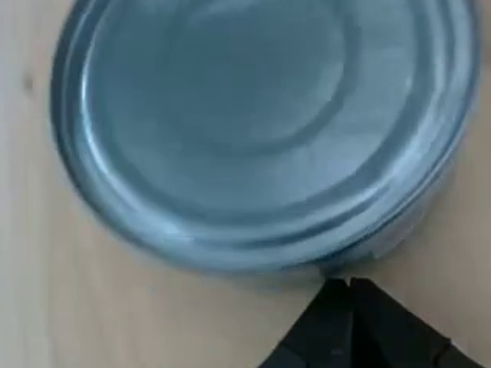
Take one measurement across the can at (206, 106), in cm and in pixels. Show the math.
Real span ≈ 7.7 cm
Endpoints: (52, 106), (473, 106)
Apparent span = 473 − 52 = 421 px
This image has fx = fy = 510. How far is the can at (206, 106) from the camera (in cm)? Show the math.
Depth = focal length × real span / apparent span = 510 × 7.7 / 421 = 9.3 cm
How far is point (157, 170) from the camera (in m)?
0.090
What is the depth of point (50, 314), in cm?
12.7
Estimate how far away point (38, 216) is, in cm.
13.4
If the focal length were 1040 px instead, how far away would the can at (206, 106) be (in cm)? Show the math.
Depth = focal length × real span / apparent span = 1040 × 7.7 / 421 = 19.0 cm
